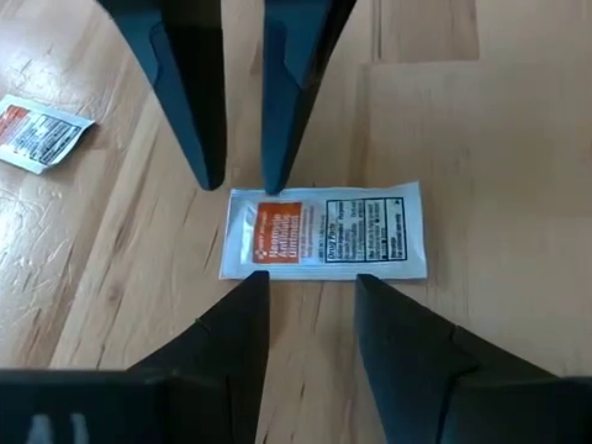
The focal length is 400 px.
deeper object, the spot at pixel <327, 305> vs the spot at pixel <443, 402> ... The spot at pixel <327, 305>
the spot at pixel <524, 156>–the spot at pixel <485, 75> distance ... 3.9cm
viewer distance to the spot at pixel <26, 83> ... 19.4cm
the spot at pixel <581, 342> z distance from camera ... 10.7cm
